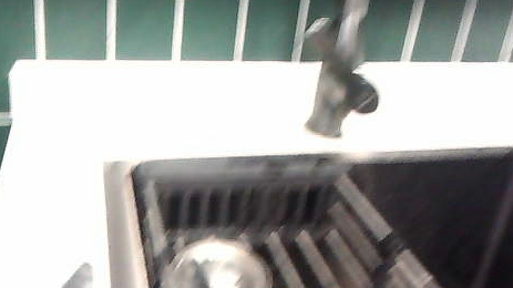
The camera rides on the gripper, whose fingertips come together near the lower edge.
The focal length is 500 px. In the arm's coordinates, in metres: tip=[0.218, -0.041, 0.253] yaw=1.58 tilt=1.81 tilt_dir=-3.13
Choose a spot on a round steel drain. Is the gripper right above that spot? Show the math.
Round steel drain: at (225, 275)
Going straight down, the gripper lands: below the picture
Error right in the picture ≈ 0.045 m
Error up in the picture ≈ 0.286 m
Picture right, in the arm's axes = (cos(yaw), sin(yaw)) = (cos(1.58), sin(1.58)) = (-0.009, 1.000)
Picture up, in the arm's axes = (-sin(yaw), cos(yaw)) = (-1.000, -0.009)
Move = error right × picture right + error up × picture up = 0.045 × (-0.009, 1.000) + 0.286 × (-1.000, -0.009) = (-0.286, 0.042) m
New position = tip + move = (0.218, -0.041) + (-0.286, 0.042) = (-0.068, 0.001) m
Distance to move = √((-0.286)² + 0.042²) = 0.289 m
Lined up (within 0.02 m)? 0.289 ≥ 0.02, so no
